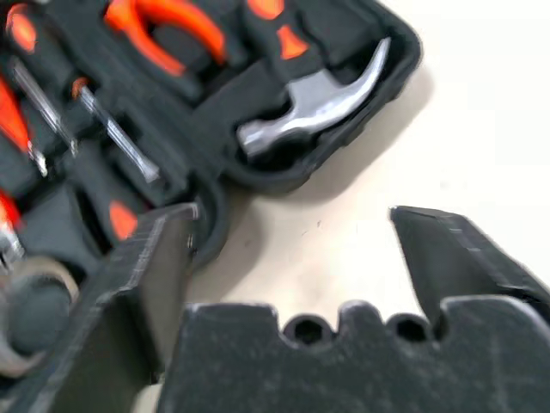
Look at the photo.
depth from camera for the point at [247, 202] Answer: 0.198 meters
please estimate depth for the point at [132, 127] Answer: 0.192 meters
Range to the point at [350, 90]? Answer: 0.171 meters
Which of the point at [435, 233] and the point at [455, 188] is at the front, depth-wise? Answer: the point at [435, 233]
distance from camera to the point at [136, 39]? Answer: 0.198 meters
